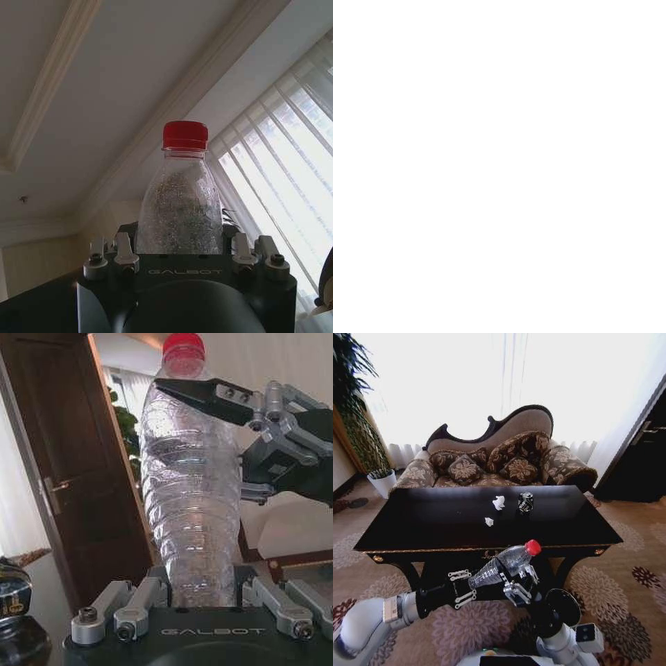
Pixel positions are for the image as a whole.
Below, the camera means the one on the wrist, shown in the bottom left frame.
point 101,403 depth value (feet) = 9.5
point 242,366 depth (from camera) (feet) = 8.1
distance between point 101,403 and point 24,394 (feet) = 2.3
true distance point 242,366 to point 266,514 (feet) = 3.3
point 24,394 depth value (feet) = 7.5
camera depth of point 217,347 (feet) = 8.2
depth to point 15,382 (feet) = 7.4
